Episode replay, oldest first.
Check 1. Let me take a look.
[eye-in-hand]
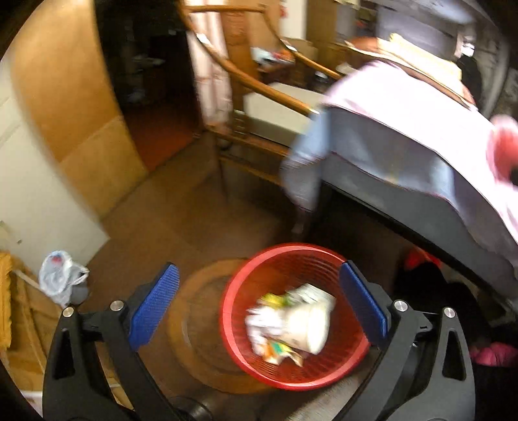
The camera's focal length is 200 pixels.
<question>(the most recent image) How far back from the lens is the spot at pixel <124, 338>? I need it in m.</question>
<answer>Approximately 0.045m</answer>
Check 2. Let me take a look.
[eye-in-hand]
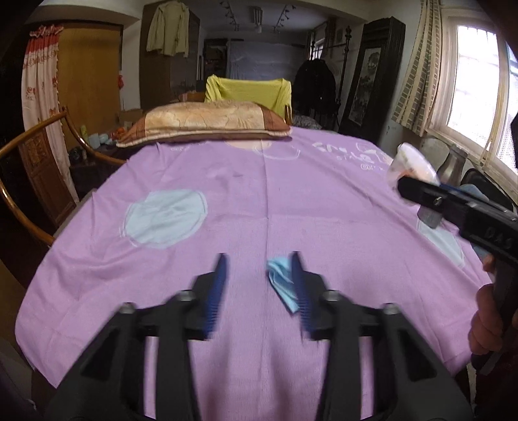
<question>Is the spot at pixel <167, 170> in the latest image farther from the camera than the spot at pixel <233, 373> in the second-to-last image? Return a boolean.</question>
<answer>True</answer>
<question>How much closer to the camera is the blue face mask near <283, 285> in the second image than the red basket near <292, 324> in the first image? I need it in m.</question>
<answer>0.036m</answer>
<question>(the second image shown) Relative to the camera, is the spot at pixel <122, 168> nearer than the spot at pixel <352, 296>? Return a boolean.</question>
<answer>False</answer>
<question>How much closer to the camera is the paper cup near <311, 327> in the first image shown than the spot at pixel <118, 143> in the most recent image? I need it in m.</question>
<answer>0.247m</answer>
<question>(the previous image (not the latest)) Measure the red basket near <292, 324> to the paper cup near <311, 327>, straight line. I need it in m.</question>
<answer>Approximately 0.031m</answer>
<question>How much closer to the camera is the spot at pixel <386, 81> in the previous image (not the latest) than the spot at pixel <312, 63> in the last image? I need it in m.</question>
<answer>1.627m</answer>
